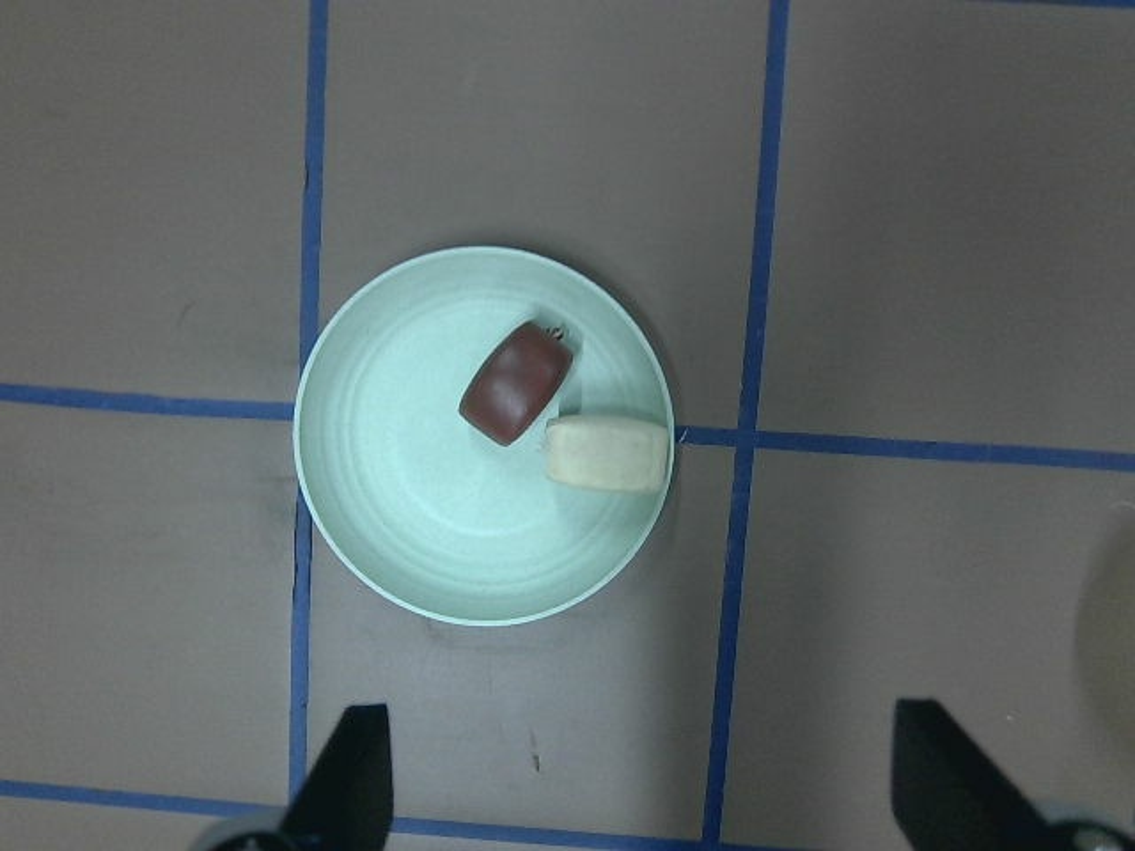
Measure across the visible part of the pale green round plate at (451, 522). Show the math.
True size ≈ 19.8 cm
Opposite edges: (483, 247), (483, 624)
Apparent size = 624 - 247 = 377 px
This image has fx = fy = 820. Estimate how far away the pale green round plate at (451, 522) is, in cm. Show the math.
Distance = focal length · true size / apparent size = 820 · 19.8 / 377 = 43.1 cm
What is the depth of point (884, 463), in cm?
44.5
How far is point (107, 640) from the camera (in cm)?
47.3
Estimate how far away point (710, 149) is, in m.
0.431
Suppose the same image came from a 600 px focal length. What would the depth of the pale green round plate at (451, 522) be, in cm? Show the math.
Distance = focal length · true size / apparent size = 600 · 19.8 / 377 = 31.5 cm
